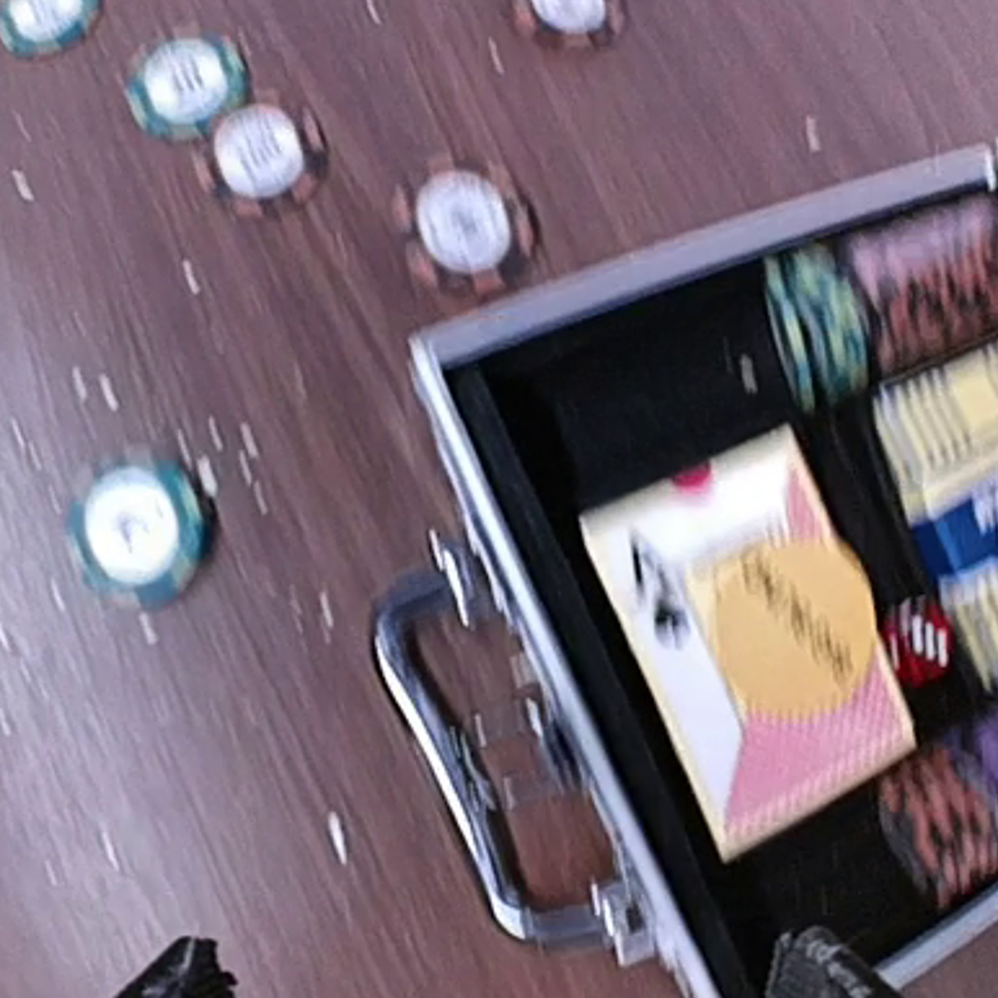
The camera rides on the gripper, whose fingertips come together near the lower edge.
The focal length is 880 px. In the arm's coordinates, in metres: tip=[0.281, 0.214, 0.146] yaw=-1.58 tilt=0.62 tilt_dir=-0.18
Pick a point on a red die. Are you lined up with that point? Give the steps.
Red die: pixel (919, 632)
Spot straight below the gripper: (443, 822)
Error right in the image ~ 0.133 m
Error up in the image ~ 0.046 m
Image right, in the arm's axes = (cos(yaw), sin(yaw)) = (cos(-1.58), sin(-1.58)) = (-0.009, -1.000)
Image up, in the arm's axes = (-sin(yaw), cos(yaw)) = (1.000, -0.009)
Move = error right * image right + error up * image up = 0.133 * (-0.009, -1.000) + 0.046 * (1.000, -0.009) = (0.045, -0.133) m
Target = tip + move = (0.281, 0.214) + (0.045, -0.133) = (0.326, 0.081) m
Distance to move = sqrt(0.045**2 + (-0.133)**2) = 0.140 m
Lined up (within 0.02 m)? 0.140 >= 0.02, so no
